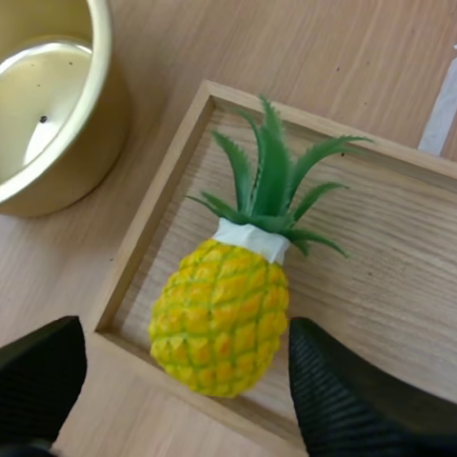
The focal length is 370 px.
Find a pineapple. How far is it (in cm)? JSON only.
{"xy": [218, 324], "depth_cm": 14.1}
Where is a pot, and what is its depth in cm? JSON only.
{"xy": [26, 97], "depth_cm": 25.2}
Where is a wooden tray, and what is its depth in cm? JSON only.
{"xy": [429, 297], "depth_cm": 18.3}
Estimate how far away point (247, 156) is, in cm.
21.3
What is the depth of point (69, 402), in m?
0.104
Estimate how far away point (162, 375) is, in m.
0.185
